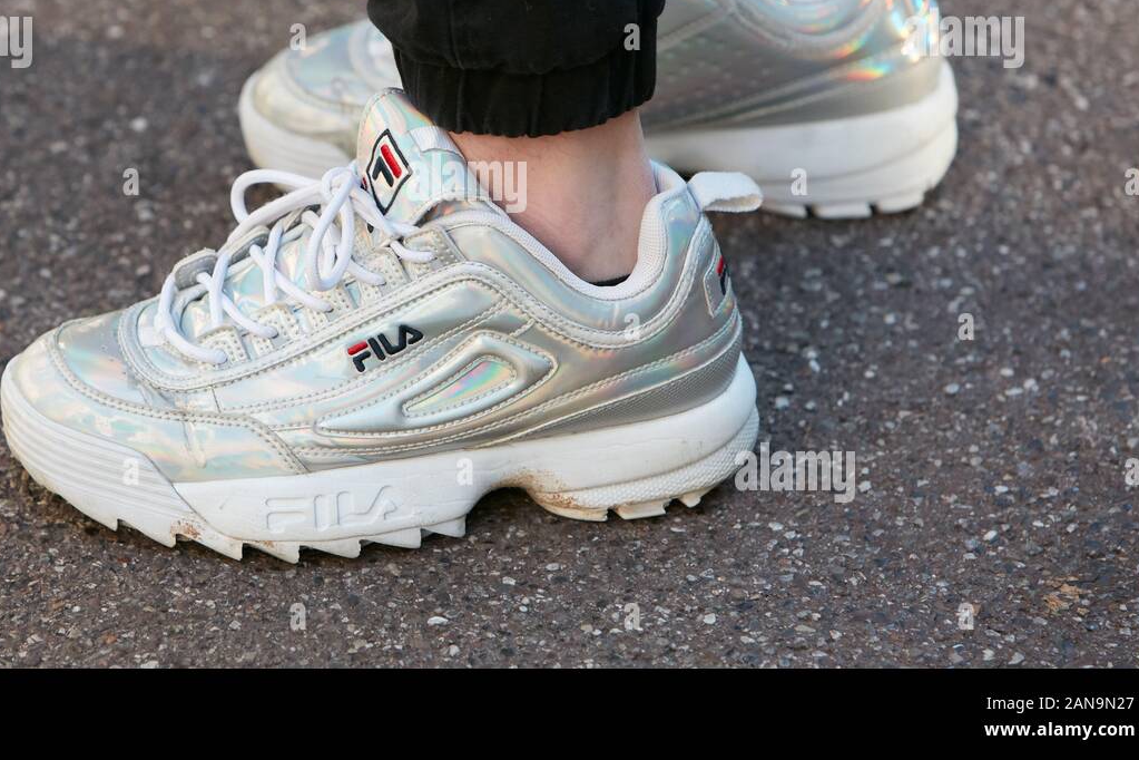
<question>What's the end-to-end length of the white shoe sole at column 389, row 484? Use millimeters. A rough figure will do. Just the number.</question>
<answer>263</answer>
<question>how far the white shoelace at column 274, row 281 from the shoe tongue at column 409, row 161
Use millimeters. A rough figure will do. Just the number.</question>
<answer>70</answer>
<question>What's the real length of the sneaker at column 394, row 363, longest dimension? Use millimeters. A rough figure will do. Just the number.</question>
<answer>277</answer>
